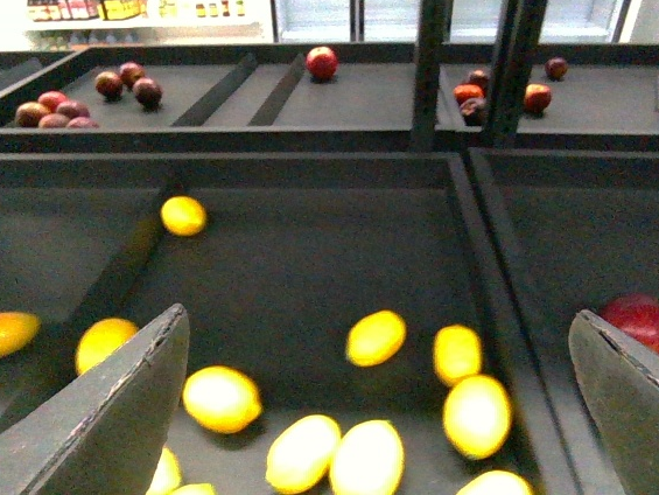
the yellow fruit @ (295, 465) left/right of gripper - Left
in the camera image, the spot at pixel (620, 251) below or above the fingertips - Above
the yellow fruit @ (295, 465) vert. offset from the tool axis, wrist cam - Down 350 mm
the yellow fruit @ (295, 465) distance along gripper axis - 187 mm
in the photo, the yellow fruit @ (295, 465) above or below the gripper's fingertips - Below
